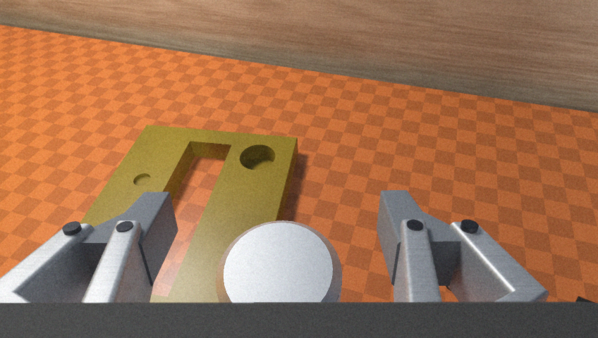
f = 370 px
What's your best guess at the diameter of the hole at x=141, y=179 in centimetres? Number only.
1.5
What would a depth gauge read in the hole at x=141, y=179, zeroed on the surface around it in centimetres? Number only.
0.4
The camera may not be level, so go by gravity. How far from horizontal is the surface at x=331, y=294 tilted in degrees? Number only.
45
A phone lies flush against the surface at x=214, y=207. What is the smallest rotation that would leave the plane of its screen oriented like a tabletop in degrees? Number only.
0
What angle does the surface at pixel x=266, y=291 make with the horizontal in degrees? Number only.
0
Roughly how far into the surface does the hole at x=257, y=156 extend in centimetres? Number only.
2.0
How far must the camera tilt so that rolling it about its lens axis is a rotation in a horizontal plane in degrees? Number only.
43
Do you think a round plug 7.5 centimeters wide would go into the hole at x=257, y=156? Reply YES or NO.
NO
